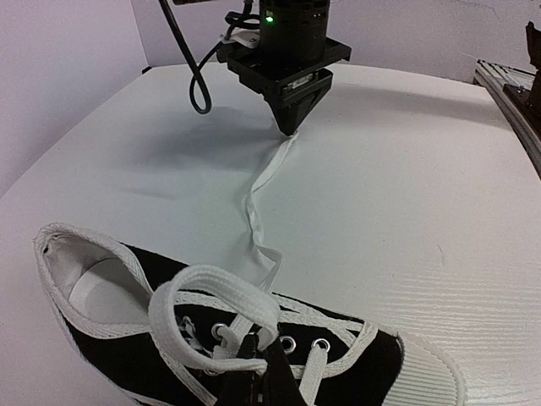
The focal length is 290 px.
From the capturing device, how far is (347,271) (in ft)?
0.62

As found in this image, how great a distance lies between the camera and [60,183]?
317mm

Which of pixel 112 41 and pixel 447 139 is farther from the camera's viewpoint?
pixel 112 41

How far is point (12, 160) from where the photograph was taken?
344mm

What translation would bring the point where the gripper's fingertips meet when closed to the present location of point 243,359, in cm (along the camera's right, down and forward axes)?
(-0.5, -0.6, -1.8)

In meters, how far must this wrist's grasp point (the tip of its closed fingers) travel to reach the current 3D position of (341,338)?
0.04

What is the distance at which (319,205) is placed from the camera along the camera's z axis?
23.7 cm

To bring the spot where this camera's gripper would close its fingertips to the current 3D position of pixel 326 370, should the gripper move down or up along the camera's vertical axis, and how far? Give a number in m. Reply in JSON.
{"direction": "down", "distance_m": 0.021}

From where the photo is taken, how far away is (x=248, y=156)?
0.30 m

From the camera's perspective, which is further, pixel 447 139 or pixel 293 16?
pixel 447 139

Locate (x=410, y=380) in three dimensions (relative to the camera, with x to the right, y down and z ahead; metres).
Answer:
(0.067, 0.082, 0.100)

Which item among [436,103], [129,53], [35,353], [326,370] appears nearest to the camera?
[326,370]

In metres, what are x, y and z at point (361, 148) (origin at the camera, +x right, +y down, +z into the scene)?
(0.104, -0.052, 0.287)

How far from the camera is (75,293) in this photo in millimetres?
153

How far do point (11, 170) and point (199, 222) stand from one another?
374mm

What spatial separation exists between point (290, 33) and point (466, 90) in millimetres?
372

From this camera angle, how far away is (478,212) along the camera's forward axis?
0.678 ft

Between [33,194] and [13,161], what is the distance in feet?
0.37

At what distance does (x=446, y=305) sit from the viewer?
6.22 inches

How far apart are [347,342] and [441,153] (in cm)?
24.7

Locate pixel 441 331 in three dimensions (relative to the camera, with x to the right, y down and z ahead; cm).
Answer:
(11.4, 8.5, 14.6)

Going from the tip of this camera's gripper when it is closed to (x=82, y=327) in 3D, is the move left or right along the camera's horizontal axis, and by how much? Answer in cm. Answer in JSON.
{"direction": "left", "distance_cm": 8.3}

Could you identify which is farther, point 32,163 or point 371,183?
point 32,163

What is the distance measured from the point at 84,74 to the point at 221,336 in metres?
0.57

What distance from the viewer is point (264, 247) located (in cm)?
21.4

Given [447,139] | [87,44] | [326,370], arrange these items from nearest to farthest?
[326,370], [447,139], [87,44]

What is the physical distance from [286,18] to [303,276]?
0.616ft
